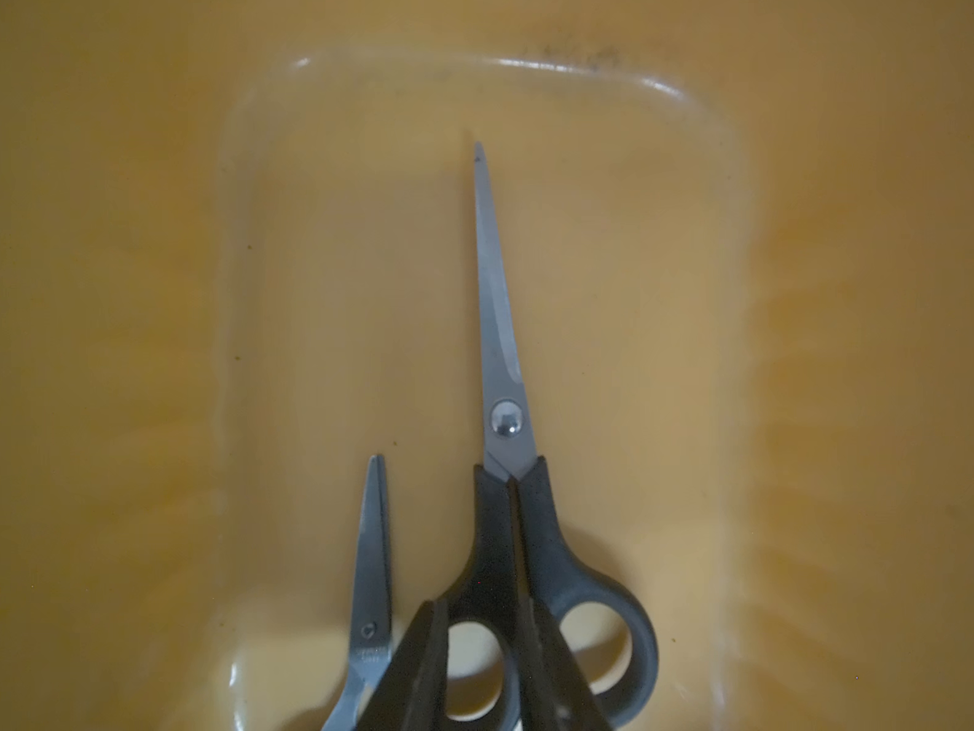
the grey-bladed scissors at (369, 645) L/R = left
